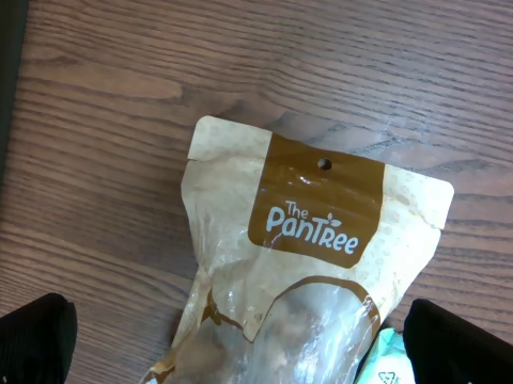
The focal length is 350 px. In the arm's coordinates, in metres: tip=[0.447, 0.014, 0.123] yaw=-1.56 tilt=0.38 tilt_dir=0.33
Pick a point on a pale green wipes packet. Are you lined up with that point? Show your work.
Pale green wipes packet: pixel (386, 363)
Going straight down, the gripper lands at: (255, 242)
Error right in the image ≈ 0.076 m
Error up in the image ≈ -0.076 m
Image right, in the arm's axes = (cos(yaw), sin(yaw)) = (cos(-1.56), sin(-1.56)) = (0.011, -1.000)
Image up, in the arm's axes = (-sin(yaw), cos(yaw)) = (1.000, 0.011)
Move = error right · image right + error up · image up = 0.076 · (0.011, -1.000) + (-0.076) · (1.000, 0.011) = (-0.075, -0.077) m
Goal = tip + move = (0.447, 0.014) + (-0.075, -0.077) = (0.372, -0.063) m
Distance to move = √((-0.075)² + (-0.077)²) = 0.107 m
Lined up (within 0.02 m)? 0.107 ≥ 0.02, so no
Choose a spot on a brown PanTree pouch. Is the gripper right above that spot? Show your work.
Brown PanTree pouch: pixel (316, 220)
Going straight down, the gripper lands at: (255, 242)
Error right in the image ≈ 0.031 m
Error up in the image ≈ 0.012 m
Image right, in the arm's axes = (cos(yaw), sin(yaw)) = (cos(-1.56), sin(-1.56)) = (0.011, -1.000)
Image up, in the arm's axes = (-sin(yaw), cos(yaw)) = (1.000, 0.011)
Move = error right · image right + error up · image up = 0.031 · (0.011, -1.000) + 0.012 · (1.000, 0.011) = (0.012, -0.031) m
Goal = tip + move = (0.447, 0.014) + (0.012, -0.031) = (0.459, -0.017) m
Distance to move = √(0.012² + (-0.031)²) = 0.033 m
Lined up (within 0.02 m)? 0.033 ≥ 0.02, so no
